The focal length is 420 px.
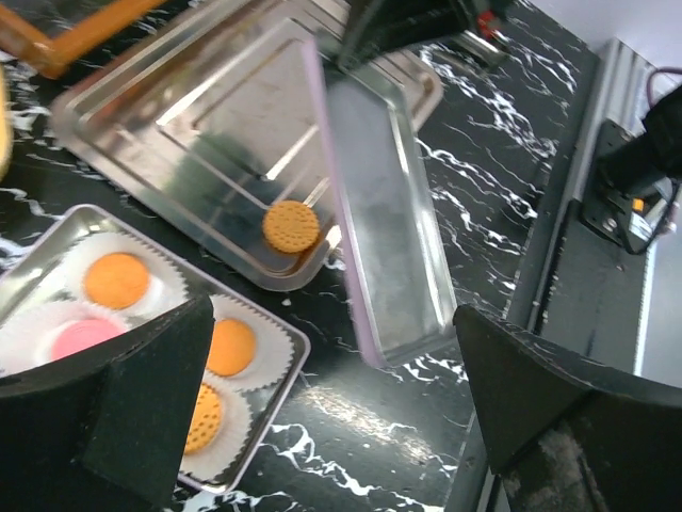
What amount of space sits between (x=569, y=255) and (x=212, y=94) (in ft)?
1.400

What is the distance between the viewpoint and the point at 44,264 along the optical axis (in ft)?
0.927

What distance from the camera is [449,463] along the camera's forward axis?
0.350m

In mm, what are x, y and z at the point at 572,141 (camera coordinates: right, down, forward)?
(313, -161, 560)

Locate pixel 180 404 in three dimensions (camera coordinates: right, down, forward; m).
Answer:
(-0.049, 0.043, 0.124)

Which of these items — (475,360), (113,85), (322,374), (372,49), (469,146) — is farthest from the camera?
(469,146)

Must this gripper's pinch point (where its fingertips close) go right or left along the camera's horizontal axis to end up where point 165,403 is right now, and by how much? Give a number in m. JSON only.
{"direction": "left", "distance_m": 0.047}

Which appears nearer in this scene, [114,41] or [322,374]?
[322,374]

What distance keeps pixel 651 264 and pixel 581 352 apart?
18.6 cm

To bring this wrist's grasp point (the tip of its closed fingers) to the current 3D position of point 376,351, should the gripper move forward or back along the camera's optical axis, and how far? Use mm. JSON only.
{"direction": "forward", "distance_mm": 65}

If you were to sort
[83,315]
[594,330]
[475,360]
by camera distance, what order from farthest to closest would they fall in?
[594,330]
[83,315]
[475,360]

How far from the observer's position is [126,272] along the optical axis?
311 millimetres

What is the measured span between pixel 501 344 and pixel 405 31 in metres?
0.207

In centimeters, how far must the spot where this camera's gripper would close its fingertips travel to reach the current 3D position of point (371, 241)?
10.4

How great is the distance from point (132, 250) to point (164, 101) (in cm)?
15.9

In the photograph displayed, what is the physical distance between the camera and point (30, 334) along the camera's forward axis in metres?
0.271

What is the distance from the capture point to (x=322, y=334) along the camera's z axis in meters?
0.354

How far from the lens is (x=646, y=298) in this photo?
491mm

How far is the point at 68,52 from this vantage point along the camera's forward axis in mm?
345

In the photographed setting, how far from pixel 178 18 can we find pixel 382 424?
439 mm

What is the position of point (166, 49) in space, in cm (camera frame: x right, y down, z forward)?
(-17.2, -20.5, 40.2)

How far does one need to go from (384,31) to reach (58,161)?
0.916 feet

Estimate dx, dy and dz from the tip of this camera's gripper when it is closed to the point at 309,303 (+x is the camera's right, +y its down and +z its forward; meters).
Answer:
(-0.027, 0.018, 0.211)

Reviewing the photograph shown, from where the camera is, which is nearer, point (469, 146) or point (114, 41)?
point (114, 41)

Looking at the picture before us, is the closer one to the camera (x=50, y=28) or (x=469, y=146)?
(x=50, y=28)

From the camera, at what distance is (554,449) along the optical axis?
0.240 ft

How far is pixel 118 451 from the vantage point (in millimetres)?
92
